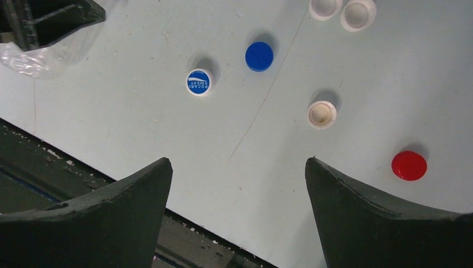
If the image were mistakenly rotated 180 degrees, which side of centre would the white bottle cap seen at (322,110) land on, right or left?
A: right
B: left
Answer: B
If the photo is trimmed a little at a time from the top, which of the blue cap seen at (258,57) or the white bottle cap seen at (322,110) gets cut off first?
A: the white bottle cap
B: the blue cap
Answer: B
